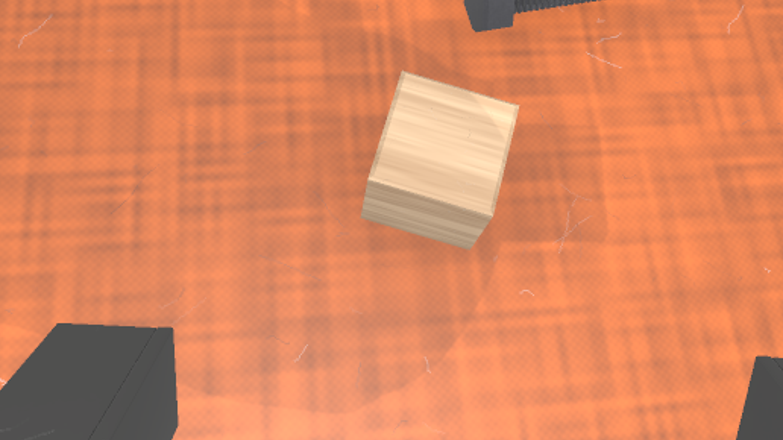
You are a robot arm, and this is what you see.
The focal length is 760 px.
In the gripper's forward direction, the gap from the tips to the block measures 4 inches.
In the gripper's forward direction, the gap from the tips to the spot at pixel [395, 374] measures 3 inches.
